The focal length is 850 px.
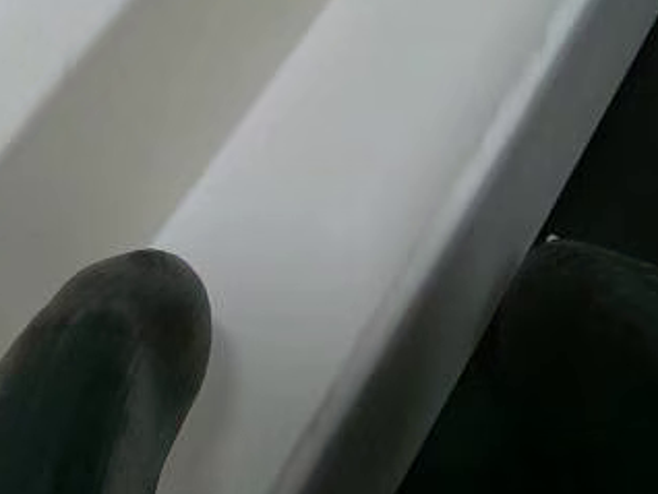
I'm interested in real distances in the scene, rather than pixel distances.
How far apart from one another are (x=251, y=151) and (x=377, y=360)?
52mm

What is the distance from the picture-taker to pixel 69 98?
0.424 ft

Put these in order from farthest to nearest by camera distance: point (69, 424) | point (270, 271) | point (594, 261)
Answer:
1. point (270, 271)
2. point (594, 261)
3. point (69, 424)

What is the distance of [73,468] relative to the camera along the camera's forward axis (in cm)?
6.0

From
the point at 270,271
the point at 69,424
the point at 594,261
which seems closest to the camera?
the point at 69,424

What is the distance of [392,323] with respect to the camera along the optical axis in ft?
0.30

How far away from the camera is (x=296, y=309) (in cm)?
10.6

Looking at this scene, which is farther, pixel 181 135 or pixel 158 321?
pixel 181 135

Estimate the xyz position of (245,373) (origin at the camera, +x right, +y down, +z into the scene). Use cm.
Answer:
(-1.0, 1.5, 10.1)

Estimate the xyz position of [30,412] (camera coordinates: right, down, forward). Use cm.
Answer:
(-2.3, 1.3, 6.3)

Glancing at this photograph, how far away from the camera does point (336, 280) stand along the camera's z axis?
10.7cm

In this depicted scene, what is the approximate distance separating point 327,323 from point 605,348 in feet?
0.11

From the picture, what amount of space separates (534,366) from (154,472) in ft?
0.14

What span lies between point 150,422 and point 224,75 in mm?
79

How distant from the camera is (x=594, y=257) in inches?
3.38

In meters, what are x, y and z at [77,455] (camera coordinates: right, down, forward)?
(-0.019, 0.015, 0.061)

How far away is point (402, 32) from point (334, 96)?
1.5 centimetres

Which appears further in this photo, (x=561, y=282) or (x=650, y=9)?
(x=650, y=9)

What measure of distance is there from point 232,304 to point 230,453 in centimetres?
2.6

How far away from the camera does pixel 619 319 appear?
0.248 ft

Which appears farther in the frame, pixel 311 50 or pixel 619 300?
pixel 311 50

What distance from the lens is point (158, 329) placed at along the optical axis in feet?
0.26

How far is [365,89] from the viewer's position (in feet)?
0.43
